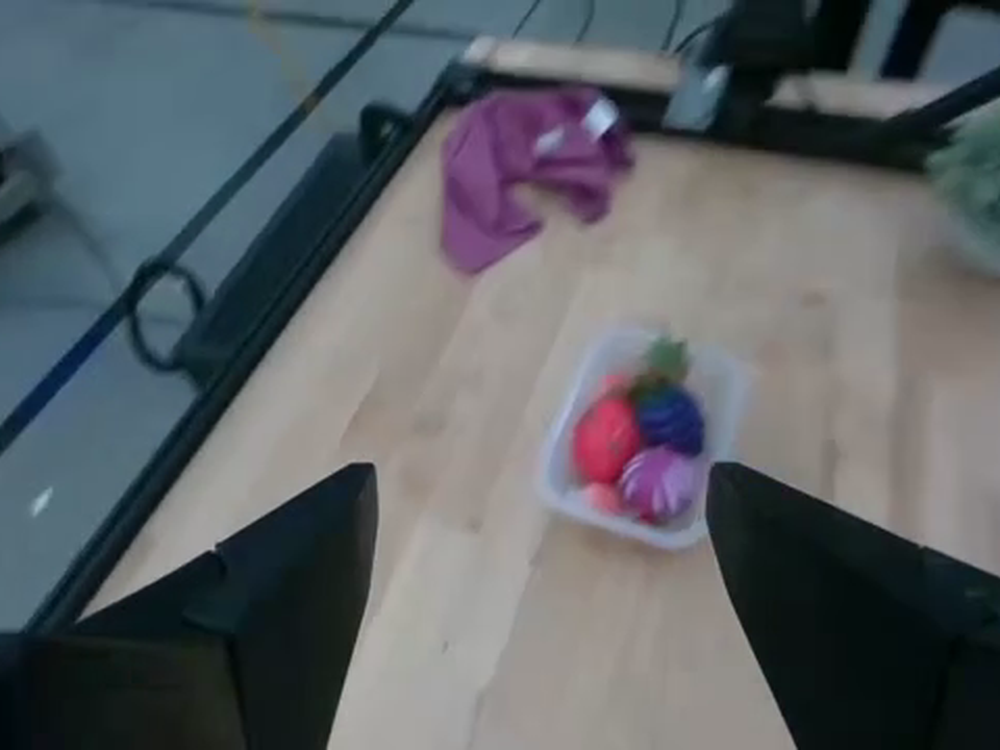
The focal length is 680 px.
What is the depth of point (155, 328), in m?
1.719
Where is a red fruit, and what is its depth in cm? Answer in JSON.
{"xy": [609, 440], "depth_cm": 49.4}
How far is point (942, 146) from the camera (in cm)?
70.2
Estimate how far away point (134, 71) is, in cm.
266.0
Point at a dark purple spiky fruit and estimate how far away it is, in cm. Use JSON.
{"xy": [669, 415], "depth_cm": 49.3}
